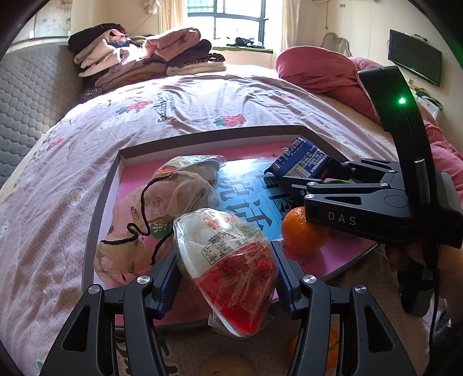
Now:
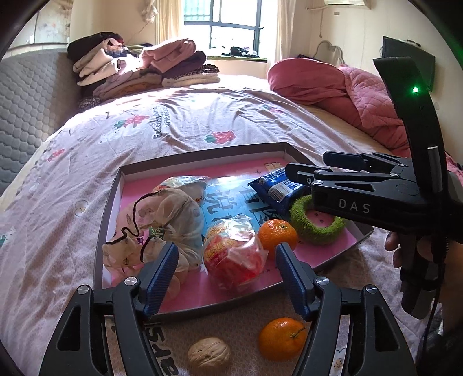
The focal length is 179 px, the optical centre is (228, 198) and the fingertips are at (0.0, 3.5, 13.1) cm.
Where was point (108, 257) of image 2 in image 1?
[101, 259]
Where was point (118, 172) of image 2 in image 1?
[117, 156]
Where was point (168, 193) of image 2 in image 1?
[182, 177]
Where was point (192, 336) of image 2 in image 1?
[204, 351]
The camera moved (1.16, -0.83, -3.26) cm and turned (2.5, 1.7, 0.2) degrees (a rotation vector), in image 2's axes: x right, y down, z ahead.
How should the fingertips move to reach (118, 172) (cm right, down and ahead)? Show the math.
Match in image 1: (117, 156)
Lens distortion: too large to triangulate
Depth by eye ≈ 23.5 cm
Right of the camera ≈ -16.9 cm
Down from the camera ≈ -4.0 cm
From the fingertips = (right, down, depth) - fingertips = (-16.9, -4.0, 23.5) - (0.0, 3.5, 13.1) = (-16.9, -7.5, 10.4) cm
Between the fingers? no
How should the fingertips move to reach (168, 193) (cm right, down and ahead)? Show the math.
Match in image 1: (182, 177)
Lens distortion: small
With the camera's turn undone = (182, 177) rotated by (-2.5, -1.7, -0.2) degrees = (176, 185)
Shift in x = 176 - 168 = 8 px, too small to triangulate
Depth by eye ≈ 16.0 cm
Right of the camera ≈ -5.6 cm
Down from the camera ≈ -0.5 cm
From the fingertips = (right, down, depth) - fingertips = (-5.6, -0.5, 16.0) - (0.0, 3.5, 13.1) = (-5.6, -4.0, 2.9) cm
Between the fingers? no
